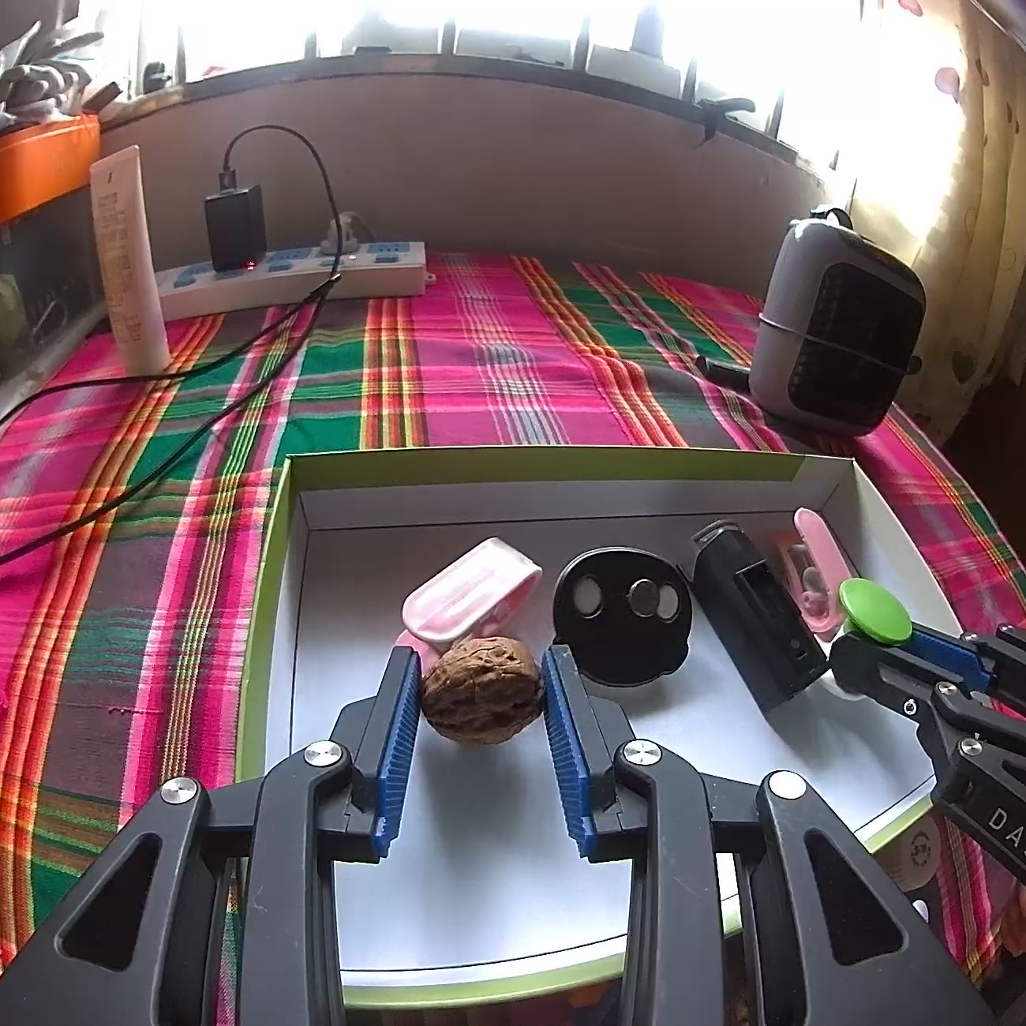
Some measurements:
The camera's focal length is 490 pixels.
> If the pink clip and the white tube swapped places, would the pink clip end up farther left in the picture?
yes
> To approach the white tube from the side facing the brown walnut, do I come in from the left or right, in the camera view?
right
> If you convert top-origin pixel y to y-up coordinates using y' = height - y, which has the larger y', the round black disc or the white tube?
the white tube
